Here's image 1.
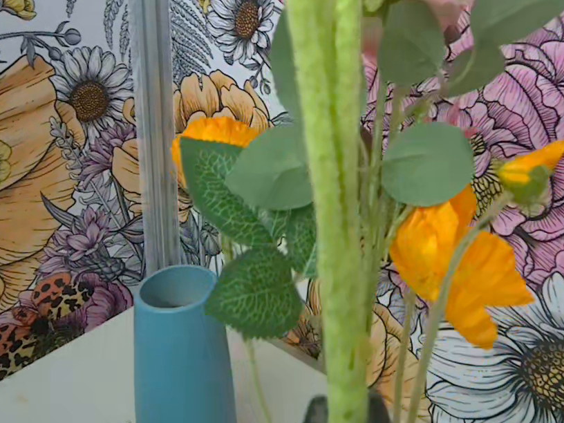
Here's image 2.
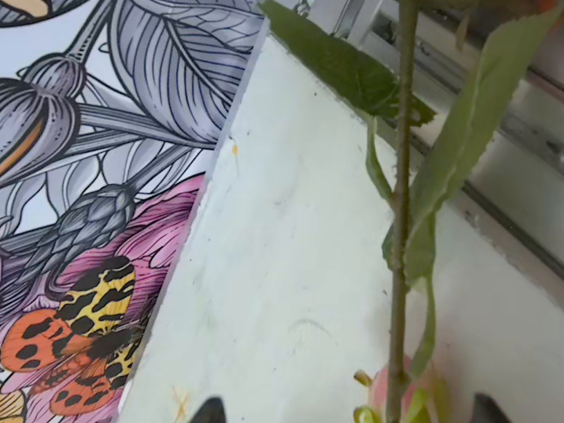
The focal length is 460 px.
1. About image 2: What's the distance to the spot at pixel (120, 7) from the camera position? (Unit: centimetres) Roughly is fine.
21 cm.
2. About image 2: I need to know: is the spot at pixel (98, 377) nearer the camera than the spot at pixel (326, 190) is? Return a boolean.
False
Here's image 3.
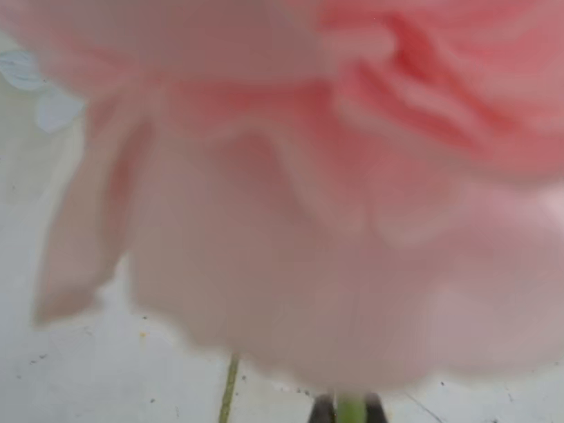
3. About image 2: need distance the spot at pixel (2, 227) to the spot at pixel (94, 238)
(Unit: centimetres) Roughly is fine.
5 cm.
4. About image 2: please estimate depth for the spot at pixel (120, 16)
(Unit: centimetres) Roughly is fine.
22 cm.
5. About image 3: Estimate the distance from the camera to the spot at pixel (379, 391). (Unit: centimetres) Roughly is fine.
11 cm.
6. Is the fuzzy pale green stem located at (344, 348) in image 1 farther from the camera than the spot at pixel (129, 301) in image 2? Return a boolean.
False
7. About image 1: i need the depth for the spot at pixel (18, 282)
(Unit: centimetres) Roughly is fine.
68 cm.
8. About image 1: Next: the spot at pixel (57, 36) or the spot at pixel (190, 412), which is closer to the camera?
The spot at pixel (190, 412).
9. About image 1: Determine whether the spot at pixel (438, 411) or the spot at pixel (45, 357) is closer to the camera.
The spot at pixel (438, 411).
